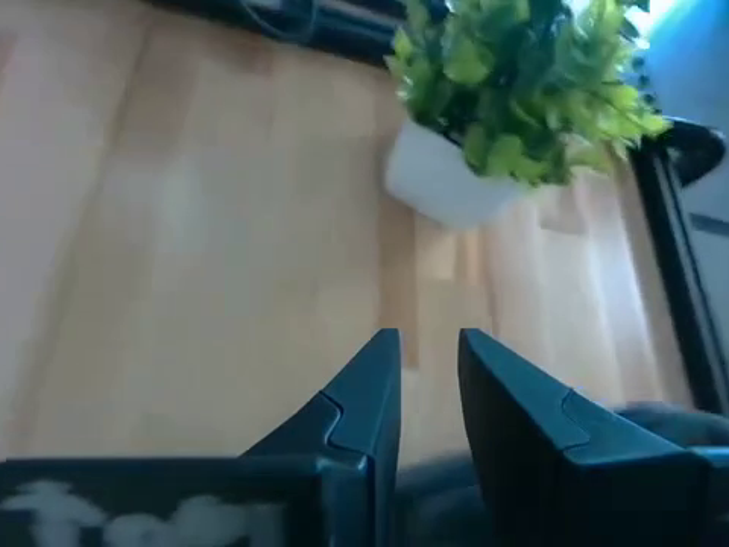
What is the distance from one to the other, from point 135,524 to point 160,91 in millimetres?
289

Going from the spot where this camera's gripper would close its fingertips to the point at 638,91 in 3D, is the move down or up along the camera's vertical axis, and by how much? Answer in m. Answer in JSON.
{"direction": "up", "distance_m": 0.093}

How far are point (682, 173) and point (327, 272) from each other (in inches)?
12.55

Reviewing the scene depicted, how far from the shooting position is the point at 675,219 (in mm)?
353

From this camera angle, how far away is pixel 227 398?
223 millimetres

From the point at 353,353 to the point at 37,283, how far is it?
14.4cm

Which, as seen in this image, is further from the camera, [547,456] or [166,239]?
[166,239]

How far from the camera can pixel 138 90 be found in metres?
0.277

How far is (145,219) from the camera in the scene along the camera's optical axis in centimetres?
24.7

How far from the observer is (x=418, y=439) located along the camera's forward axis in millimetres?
239

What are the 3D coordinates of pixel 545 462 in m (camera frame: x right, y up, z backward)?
(0.024, -0.025, -0.063)

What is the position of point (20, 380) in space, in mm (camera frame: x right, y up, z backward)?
(-138, -43, -204)

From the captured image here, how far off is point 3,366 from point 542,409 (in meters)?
0.219

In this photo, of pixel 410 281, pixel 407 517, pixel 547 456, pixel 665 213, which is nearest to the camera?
pixel 547 456

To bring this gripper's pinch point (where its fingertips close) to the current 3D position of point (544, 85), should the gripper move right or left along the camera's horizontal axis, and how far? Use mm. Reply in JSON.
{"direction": "right", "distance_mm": 55}

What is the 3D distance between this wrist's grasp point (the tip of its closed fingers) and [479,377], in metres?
0.020

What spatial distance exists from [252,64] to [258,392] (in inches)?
7.94

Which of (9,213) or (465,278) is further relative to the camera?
(465,278)

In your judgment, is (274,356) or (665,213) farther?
(665,213)

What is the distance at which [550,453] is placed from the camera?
2.40 inches

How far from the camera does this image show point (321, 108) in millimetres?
310

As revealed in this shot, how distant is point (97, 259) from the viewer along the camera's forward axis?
9.17 inches

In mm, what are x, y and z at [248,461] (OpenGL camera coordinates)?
(-8, -13, -36)

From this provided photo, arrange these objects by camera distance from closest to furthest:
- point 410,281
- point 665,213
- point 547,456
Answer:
point 547,456, point 410,281, point 665,213

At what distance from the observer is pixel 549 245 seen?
31.7cm

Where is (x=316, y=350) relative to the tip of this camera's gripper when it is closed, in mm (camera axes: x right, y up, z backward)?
(-40, -19, -135)

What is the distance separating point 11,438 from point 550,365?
257 mm
